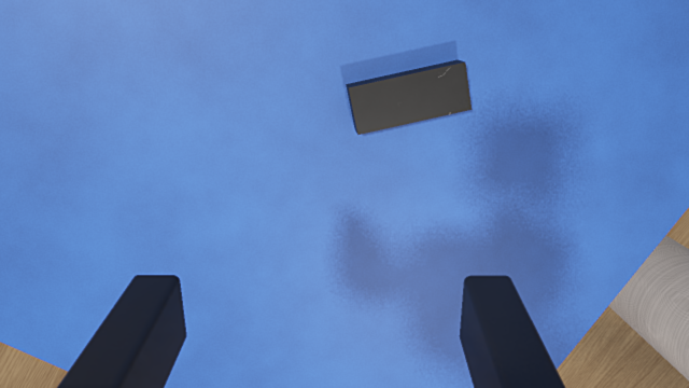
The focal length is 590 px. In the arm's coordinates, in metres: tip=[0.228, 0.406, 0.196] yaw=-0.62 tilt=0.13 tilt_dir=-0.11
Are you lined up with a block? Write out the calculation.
Block: at (409, 96)
Where the gripper would land: (300, 130)
Error right in the picture ≈ 0.055 m
Error up in the picture ≈ 0.020 m
Picture right, in the arm's axes = (cos(yaw), sin(yaw)) = (cos(-0.62), sin(-0.62)) = (0.814, -0.581)
Picture up, in the arm's axes = (-sin(yaw), cos(yaw)) = (0.581, 0.814)
Move = error right * picture right + error up * picture up = 0.055 * (0.814, -0.581) + 0.020 * (0.581, 0.814) = (0.056, -0.016) m
New position = tip + move = (0.228, 0.406) + (0.056, -0.016) = (0.284, 0.390) m
Distance to move = sqrt(0.056^2 + (-0.016)^2) = 0.058 m
Lined up (within 0.02 m)? 0.058 >= 0.02, so no
